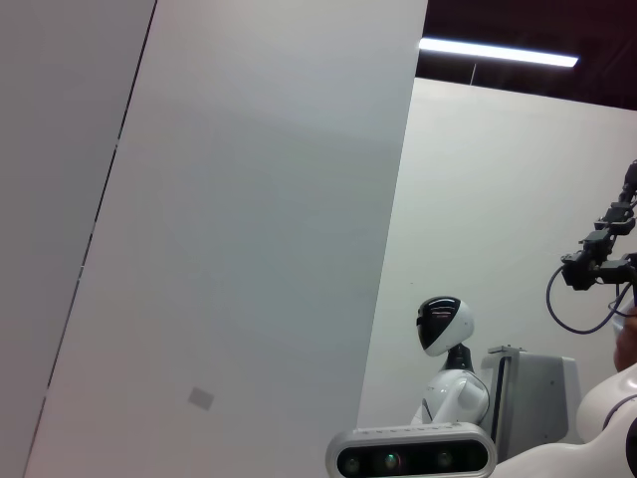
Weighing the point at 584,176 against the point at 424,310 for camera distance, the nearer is the point at 424,310.
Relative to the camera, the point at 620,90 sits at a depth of 12.6 feet.
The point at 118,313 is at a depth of 2.6 feet.
